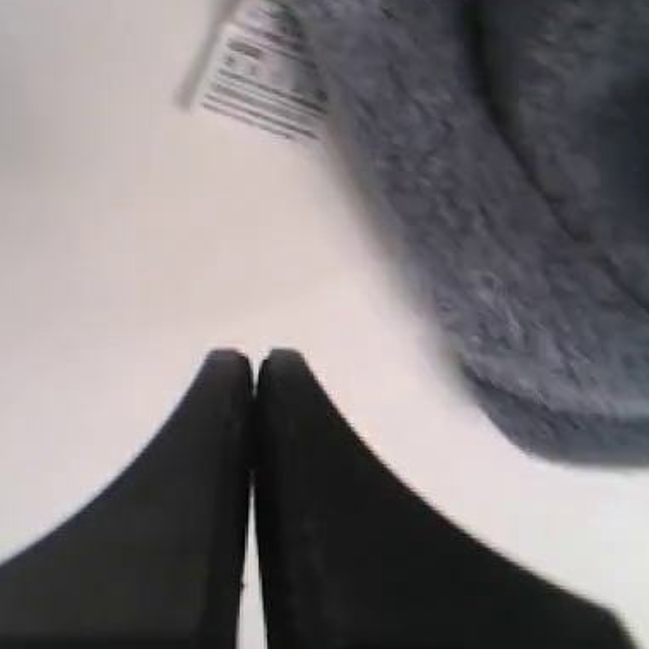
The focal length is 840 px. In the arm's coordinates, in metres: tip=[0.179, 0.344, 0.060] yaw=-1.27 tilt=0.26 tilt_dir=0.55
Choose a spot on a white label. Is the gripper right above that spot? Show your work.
White label: pixel (264, 76)
Spot straight below the gripper: (265, 337)
Gap right in the picture ≈ -0.001 m
Gap up in the picture ≈ 0.057 m
Picture right, in the arm's axes = (cos(yaw), sin(yaw)) = (cos(-1.27), sin(-1.27)) = (0.296, -0.955)
Picture up, in the arm's axes = (-sin(yaw), cos(yaw)) = (0.955, 0.296)
Move = gap right × picture right + gap up × picture up = -0.001 × (0.296, -0.955) + 0.057 × (0.955, 0.296) = (0.054, 0.018) m
Goal = tip + move = (0.179, 0.344) + (0.054, 0.018) = (0.233, 0.362) m
Distance to move = √(0.054² + 0.018²) = 0.057 m
Lined up (within 0.02 m)? 0.057 ≥ 0.02, so no
